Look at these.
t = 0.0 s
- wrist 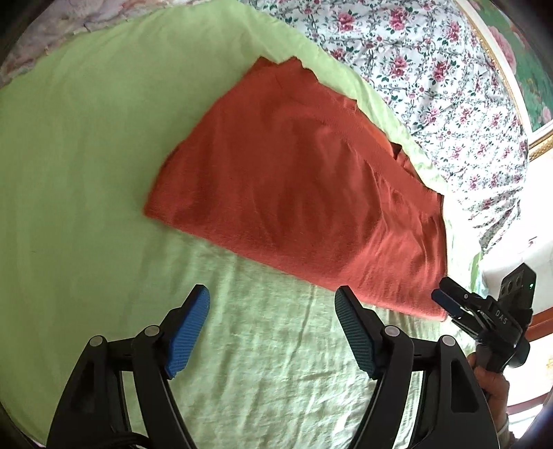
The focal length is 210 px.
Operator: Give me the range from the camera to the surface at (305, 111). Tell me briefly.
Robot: Looks like 21.3 cm.
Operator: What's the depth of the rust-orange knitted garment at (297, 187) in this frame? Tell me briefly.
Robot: Looks like 19.1 cm.
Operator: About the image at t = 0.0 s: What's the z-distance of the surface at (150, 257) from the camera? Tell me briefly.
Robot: 12.7 cm or so.
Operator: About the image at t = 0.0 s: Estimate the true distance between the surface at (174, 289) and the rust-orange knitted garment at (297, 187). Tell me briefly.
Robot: The distance is about 13.4 cm.
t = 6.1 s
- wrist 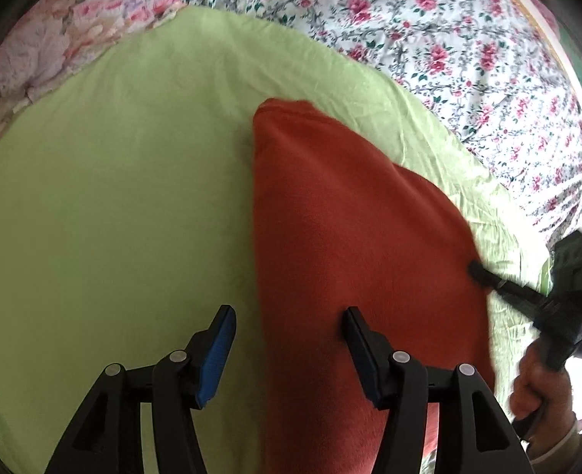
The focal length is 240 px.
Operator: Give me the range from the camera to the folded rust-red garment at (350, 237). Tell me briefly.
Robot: Close to 13.5 cm.
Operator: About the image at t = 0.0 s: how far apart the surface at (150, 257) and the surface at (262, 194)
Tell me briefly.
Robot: approx 10.1 cm
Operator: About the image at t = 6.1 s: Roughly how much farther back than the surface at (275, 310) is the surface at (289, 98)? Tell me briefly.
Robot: Around 10.3 cm deeper.
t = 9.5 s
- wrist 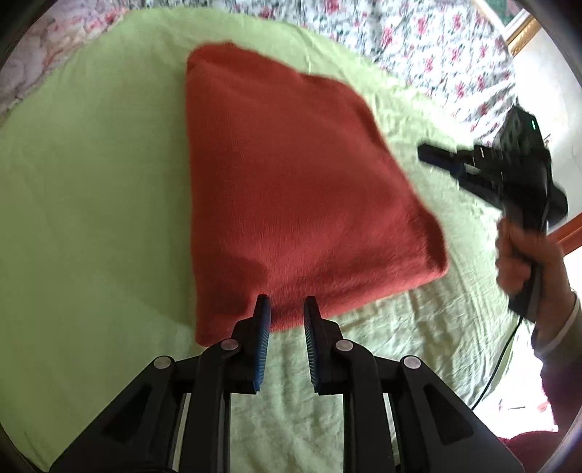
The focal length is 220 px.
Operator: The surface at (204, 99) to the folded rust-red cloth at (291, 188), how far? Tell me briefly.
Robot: Close to 10.6 cm.
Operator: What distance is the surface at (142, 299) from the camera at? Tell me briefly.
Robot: Depth: 11.9 cm.
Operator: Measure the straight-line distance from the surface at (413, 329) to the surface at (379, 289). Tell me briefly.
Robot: approx 8.5 cm
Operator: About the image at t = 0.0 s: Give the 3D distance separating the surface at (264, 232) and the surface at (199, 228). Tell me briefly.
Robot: Roughly 5.1 cm in a straight line.
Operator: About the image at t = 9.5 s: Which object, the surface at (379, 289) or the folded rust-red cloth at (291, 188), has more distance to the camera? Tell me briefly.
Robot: Probably the surface at (379, 289).
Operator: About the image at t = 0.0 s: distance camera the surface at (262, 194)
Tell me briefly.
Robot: The depth is 17.8 cm.
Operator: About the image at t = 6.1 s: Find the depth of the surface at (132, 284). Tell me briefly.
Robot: The camera is 12.1 cm from the surface at (132, 284).
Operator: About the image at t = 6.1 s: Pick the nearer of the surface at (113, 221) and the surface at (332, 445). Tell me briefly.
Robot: It's the surface at (332, 445).
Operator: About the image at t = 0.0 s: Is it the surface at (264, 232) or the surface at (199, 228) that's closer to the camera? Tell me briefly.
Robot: The surface at (199, 228) is nearer the lens.
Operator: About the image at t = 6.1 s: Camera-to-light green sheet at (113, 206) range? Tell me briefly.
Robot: Roughly 13.1 cm.
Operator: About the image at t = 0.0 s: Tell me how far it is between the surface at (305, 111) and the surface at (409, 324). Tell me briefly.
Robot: About 33.0 cm, straight-line.
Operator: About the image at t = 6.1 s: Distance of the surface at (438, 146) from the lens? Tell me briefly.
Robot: It's about 30.2 cm away.
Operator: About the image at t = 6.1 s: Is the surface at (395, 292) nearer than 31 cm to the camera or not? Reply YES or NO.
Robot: YES.
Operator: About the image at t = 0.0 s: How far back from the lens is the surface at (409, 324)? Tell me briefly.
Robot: Maybe 25.2 cm.
